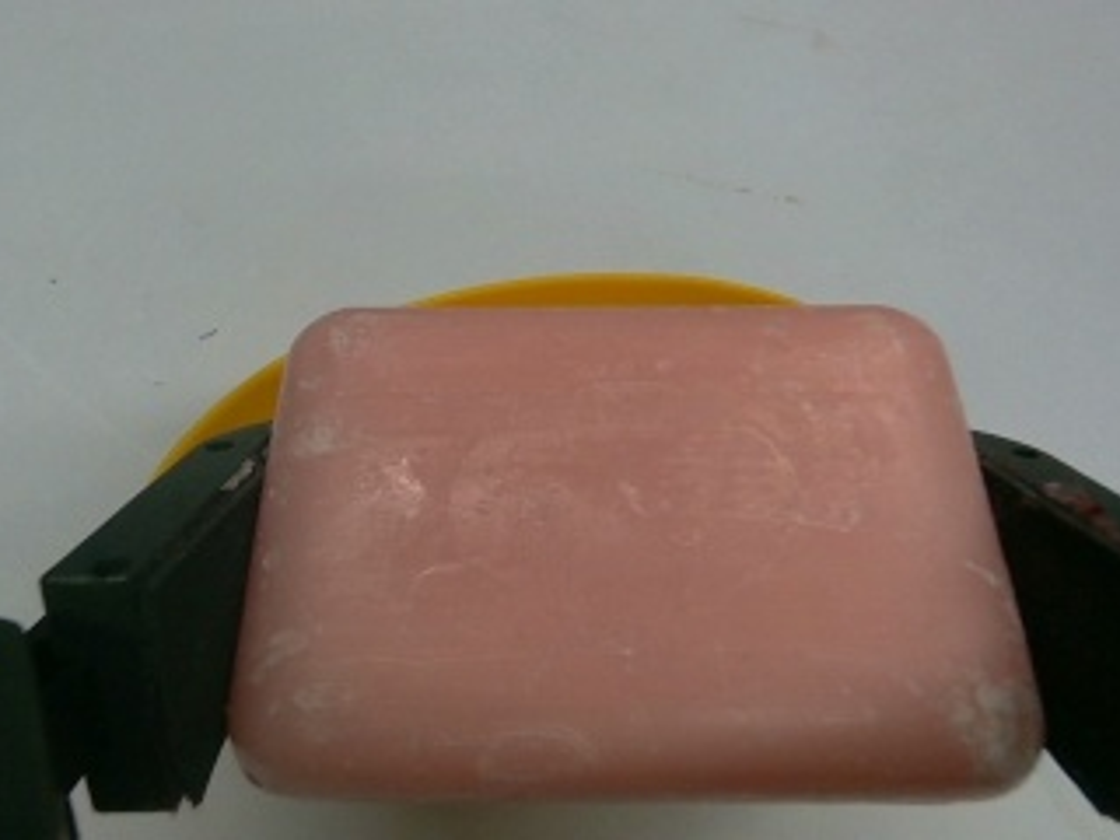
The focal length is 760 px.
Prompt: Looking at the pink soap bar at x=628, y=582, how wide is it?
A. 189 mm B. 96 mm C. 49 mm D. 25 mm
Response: C

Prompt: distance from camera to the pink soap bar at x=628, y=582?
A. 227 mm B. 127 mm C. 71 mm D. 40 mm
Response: C

